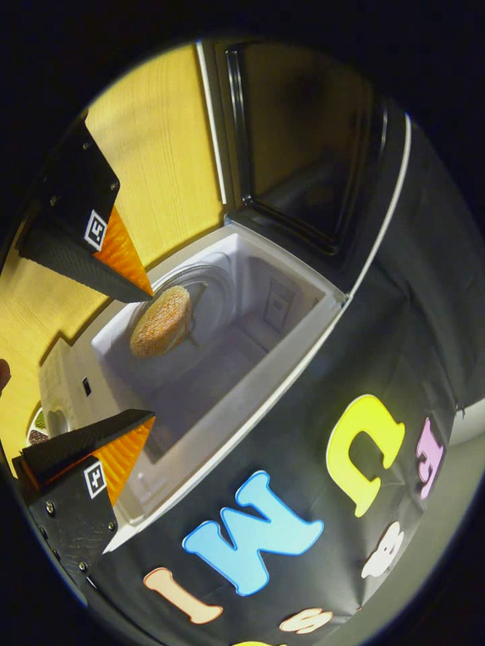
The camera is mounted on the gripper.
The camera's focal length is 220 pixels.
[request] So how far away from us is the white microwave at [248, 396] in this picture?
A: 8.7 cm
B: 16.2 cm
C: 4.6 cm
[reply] B
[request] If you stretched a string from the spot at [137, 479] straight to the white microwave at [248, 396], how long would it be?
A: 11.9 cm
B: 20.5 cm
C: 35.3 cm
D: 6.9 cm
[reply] A
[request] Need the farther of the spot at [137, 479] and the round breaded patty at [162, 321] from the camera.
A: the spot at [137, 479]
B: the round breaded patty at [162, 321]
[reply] B
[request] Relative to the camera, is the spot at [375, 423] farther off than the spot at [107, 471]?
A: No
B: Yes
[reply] B
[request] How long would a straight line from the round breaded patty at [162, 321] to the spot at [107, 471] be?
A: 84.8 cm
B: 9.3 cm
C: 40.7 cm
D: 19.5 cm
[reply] D
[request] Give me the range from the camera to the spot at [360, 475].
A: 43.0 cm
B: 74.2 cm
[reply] A
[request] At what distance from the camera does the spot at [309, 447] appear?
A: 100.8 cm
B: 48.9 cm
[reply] B
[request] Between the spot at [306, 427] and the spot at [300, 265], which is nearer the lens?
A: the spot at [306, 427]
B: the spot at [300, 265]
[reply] B
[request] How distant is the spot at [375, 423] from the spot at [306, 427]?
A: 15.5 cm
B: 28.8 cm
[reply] B
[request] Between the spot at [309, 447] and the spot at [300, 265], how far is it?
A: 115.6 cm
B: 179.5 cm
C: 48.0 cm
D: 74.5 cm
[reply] C
